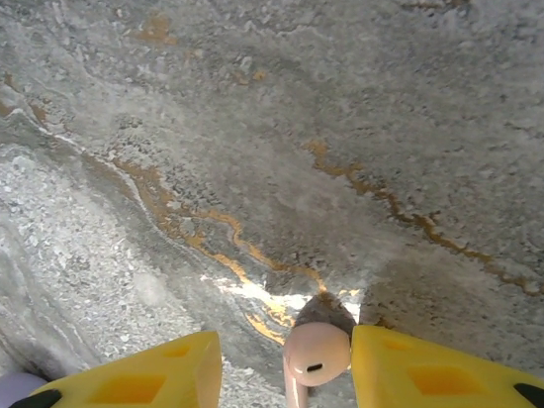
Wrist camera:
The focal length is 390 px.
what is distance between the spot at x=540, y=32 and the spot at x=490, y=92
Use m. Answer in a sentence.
The straight-line distance between the spot at x=540, y=32 and the spot at x=490, y=92 is 0.012 metres.
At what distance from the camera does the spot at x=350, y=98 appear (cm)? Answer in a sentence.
The camera is separated from the spot at x=350, y=98 by 7.9 centimetres.
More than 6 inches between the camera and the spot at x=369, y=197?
No
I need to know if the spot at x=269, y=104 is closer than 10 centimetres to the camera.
Yes
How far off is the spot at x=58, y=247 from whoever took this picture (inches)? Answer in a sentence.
The depth of the spot at x=58, y=247 is 5.1 inches.
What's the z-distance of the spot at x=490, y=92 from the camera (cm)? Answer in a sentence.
The z-distance from the camera to the spot at x=490, y=92 is 6.9 centimetres.
